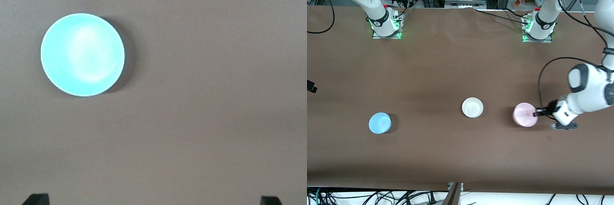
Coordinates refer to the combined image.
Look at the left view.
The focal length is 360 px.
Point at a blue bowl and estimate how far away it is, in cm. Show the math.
Pixel: (82, 55)
Edges: (41, 49), (125, 61)
Apparent size = sqrt((125 - 41)^2 + (61 - 49)^2) = 85 px
Actual size ≈ 12.4 cm
Distance = focal length * actual size / apparent size = 360 * 12.4 / 85 = 52.5 cm
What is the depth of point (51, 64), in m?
0.534
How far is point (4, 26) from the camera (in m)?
0.548
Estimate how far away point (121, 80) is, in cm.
56.4
